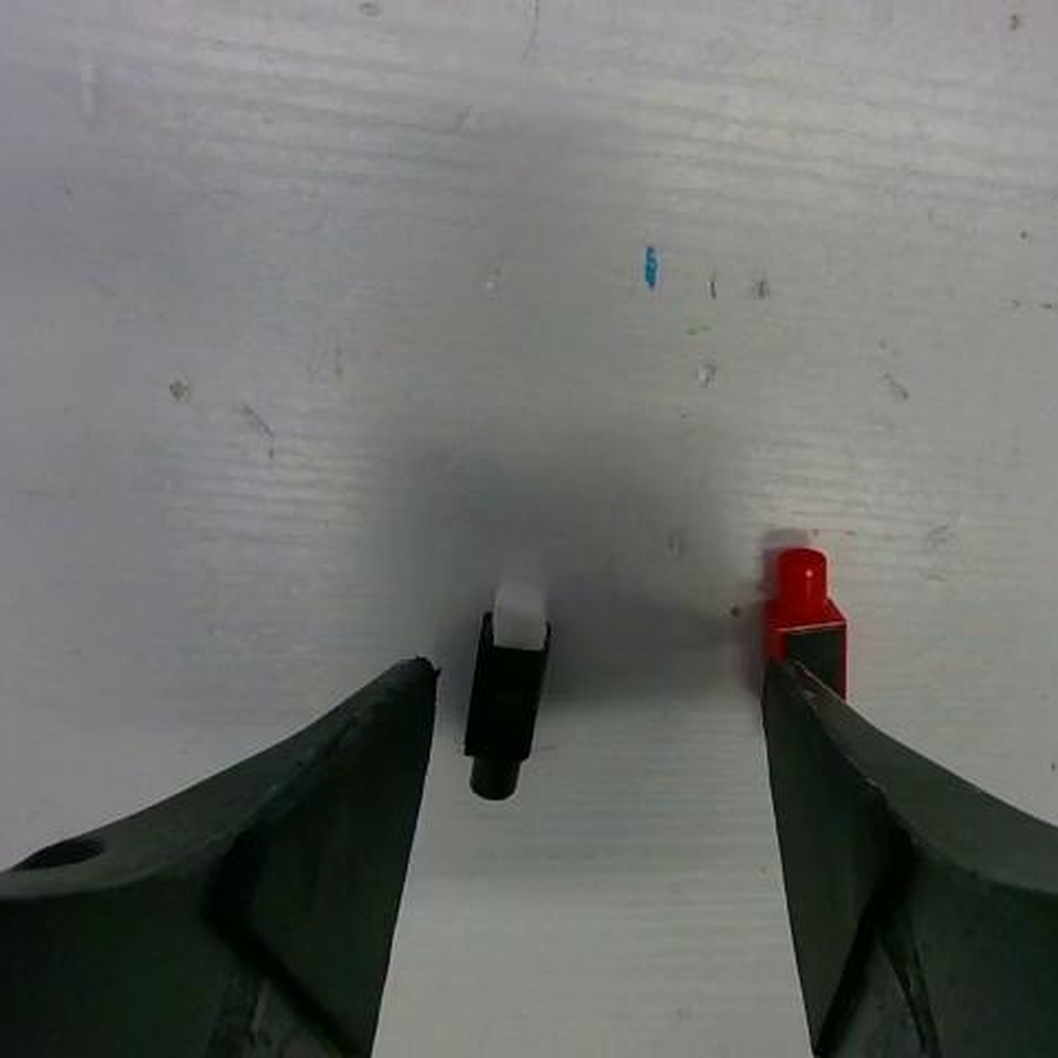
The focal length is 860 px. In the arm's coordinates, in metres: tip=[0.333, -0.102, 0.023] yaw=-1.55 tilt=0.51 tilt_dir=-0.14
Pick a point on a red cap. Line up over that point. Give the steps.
Red cap: at (803, 596)
Where the gripper would land: (608, 644)
Error right in the image ≈ 0.035 m
Error up in the image ≈ 0.010 m
Image right, in the arm's axes = (cos(yaw), sin(yaw)) = (cos(-1.55), sin(-1.55)) = (0.021, -1.000)
Image up, in the arm's axes = (-sin(yaw), cos(yaw)) = (1.000, 0.021)
Move = error right · image right + error up · image up = 0.035 · (0.021, -1.000) + 0.010 · (1.000, 0.021) = (0.011, -0.035) m
Goal = tip + move = (0.333, -0.102) + (0.011, -0.035) = (0.344, -0.137) m
Length of the move = √(0.011² + (-0.035)²) = 0.037 m
Already lined up (within 0.02 m)? 0.037 ≥ 0.02, so no
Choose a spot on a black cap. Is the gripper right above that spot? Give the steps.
Black cap: at (505, 708)
Where the gripper would land: (608, 644)
Error right in the image ≈ -0.019 m
Error up in the image ≈ -0.008 m
Image right, in the arm's axes = (cos(yaw), sin(yaw)) = (cos(-1.55), sin(-1.55)) = (0.021, -1.000)
Image up, in the arm's axes = (-sin(yaw), cos(yaw)) = (1.000, 0.021)
Move = error right · image right + error up · image up = -0.019 · (0.021, -1.000) + (-0.008) · (1.000, 0.021) = (-0.008, 0.019) m
Goal = tip + move = (0.333, -0.102) + (-0.008, 0.019) = (0.325, -0.083) m
Length of the move = √((-0.008)² + 0.019²) = 0.021 m
Lined up (within 0.02 m)? 0.021 ≥ 0.02, so no
